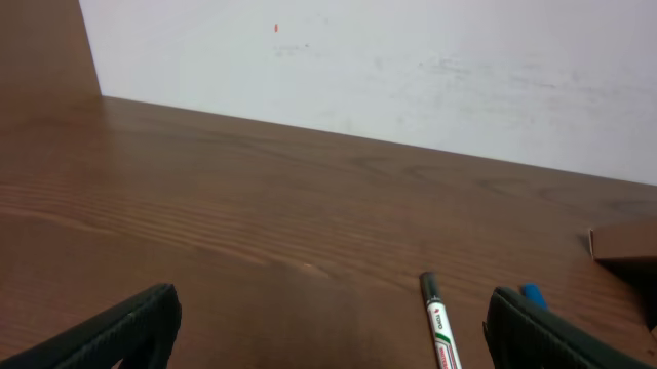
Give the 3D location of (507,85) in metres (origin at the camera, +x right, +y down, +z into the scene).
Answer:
(0.289, -0.164, 0.542)

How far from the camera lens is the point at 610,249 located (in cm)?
37.4

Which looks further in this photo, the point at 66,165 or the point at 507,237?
the point at 66,165

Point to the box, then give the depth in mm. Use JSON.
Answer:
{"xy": [624, 241], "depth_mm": 360}

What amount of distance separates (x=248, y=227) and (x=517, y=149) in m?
0.489

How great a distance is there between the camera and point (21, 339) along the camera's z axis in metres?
0.242

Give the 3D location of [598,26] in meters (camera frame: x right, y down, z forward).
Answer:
(0.390, -0.232, 0.480)

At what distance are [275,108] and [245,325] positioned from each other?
0.456 meters

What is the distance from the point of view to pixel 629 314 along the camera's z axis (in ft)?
1.060

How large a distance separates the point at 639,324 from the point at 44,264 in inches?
21.97

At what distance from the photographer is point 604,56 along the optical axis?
497mm

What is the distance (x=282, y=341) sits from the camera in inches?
10.30

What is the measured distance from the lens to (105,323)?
0.068 metres

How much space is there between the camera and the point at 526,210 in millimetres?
468

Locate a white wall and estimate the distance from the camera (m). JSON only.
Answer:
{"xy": [391, 63], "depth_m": 0.560}

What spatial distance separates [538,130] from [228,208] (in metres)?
0.522

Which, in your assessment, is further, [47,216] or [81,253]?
[47,216]

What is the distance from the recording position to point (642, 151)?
55.4cm

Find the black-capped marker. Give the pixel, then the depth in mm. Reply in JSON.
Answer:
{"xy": [438, 323], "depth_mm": 275}

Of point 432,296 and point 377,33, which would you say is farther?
point 377,33
